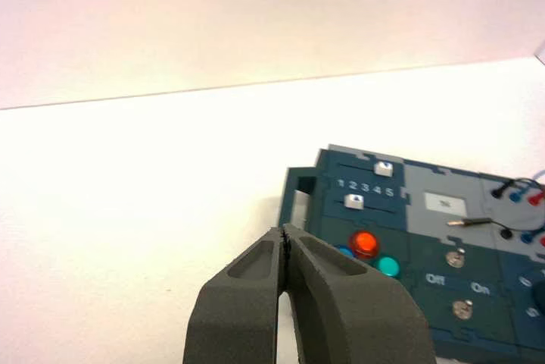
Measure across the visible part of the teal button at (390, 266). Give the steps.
Actual span ~ 2.4 cm
Opposite edges: (377, 260), (399, 271)
Apparent span = sqrt((399 - 377)**2 + (271 - 260)**2) = 25 px
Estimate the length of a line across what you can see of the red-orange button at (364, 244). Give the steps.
Actual span ~ 3.0 cm
Opposite edges: (350, 244), (378, 244)
Apparent span = 378 - 350 = 28 px
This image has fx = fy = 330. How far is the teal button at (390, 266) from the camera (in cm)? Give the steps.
Distance = focal length * actual span / apparent span = 330 * 2.4 / 25 = 31.7 cm
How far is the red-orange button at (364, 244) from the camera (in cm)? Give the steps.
Distance = focal length * actual span / apparent span = 330 * 3.0 / 28 = 35.4 cm
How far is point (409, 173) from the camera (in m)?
0.417
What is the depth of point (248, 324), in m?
0.069
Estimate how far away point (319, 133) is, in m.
0.558
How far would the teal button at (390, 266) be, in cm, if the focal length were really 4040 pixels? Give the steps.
Distance = focal length * actual span / apparent span = 4040 * 2.4 / 25 = 387.8 cm
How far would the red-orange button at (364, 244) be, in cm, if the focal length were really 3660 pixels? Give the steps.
Distance = focal length * actual span / apparent span = 3660 * 3.0 / 28 = 392.1 cm
